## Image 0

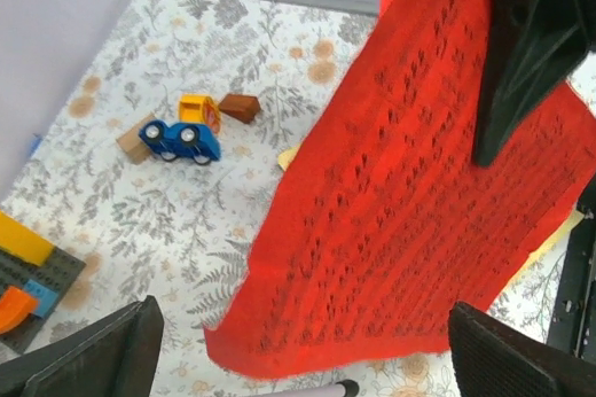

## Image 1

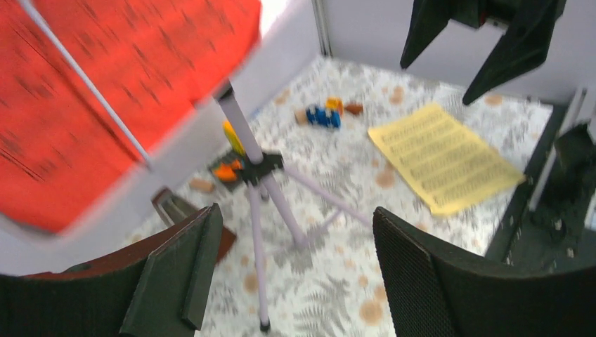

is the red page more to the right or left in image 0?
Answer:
Right.
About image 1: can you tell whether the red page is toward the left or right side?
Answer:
Left.
